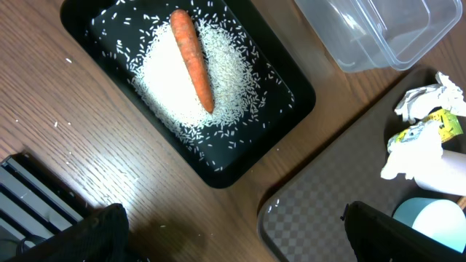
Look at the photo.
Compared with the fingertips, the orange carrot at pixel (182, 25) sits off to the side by 6.2 centimetres left.
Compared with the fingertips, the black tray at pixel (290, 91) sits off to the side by 8.0 centimetres right.
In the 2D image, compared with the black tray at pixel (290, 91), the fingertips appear lower.
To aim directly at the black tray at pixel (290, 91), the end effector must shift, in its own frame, down.
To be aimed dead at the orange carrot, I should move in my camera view up.
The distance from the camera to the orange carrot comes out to 28.0 centimetres.
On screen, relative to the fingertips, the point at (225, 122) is higher.
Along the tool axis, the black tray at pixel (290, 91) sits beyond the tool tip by 26.4 centimetres.
